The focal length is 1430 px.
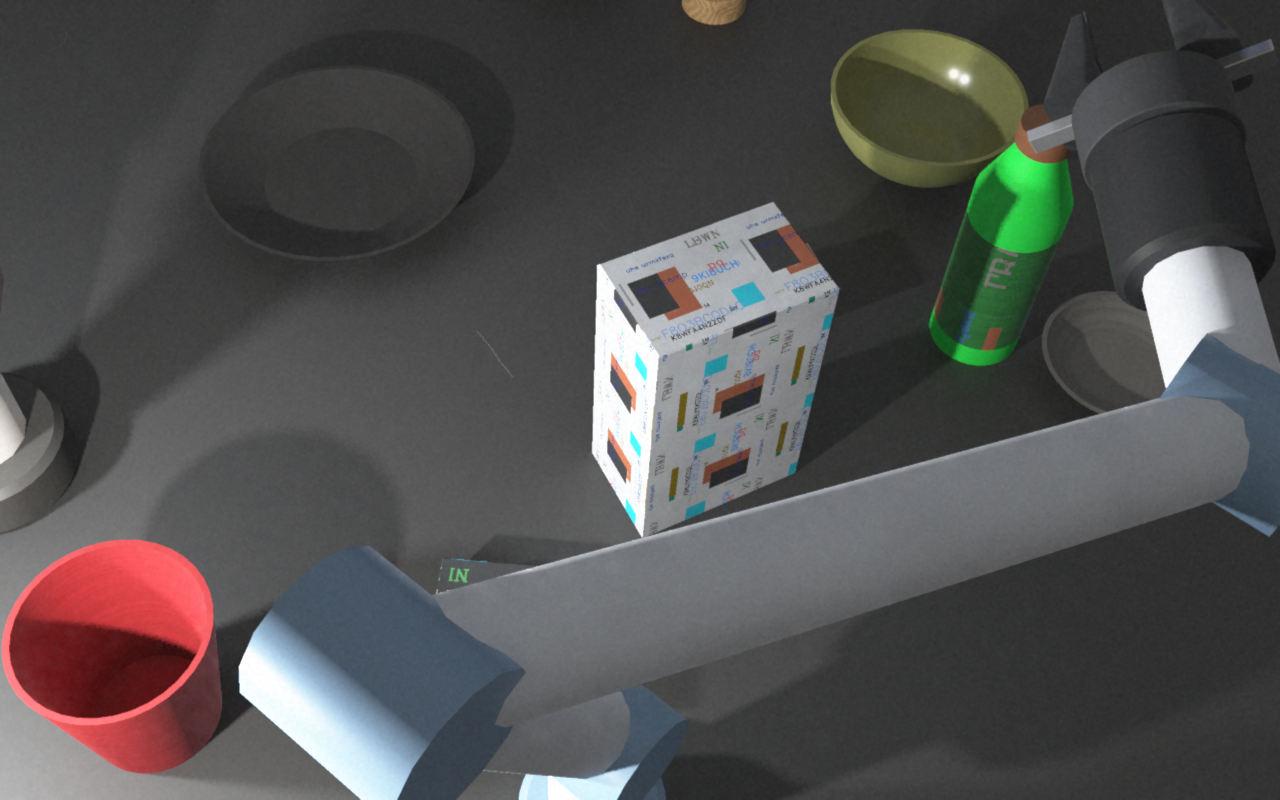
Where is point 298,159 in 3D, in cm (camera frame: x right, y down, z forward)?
(-22.1, -15.6, 92.8)

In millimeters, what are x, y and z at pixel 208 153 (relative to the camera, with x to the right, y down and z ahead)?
(-272, -155, 901)

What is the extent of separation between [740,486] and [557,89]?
344 mm

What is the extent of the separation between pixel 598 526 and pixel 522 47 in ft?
1.287

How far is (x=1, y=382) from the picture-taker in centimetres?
73.0

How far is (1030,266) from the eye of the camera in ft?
2.579

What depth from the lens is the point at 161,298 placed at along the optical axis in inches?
33.92

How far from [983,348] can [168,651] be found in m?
0.484

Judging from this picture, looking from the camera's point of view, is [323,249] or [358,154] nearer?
[323,249]

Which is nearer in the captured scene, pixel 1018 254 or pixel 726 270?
pixel 726 270

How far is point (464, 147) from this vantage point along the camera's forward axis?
91.5 cm

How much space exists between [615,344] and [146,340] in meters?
0.315

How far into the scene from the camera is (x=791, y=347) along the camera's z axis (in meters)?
0.697

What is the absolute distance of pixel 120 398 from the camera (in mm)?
818

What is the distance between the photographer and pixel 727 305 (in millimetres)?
666

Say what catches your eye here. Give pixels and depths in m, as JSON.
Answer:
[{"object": "box", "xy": [707, 364], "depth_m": 0.671}]

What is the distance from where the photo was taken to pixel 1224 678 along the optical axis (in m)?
0.745

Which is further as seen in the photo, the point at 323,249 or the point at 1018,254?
the point at 323,249
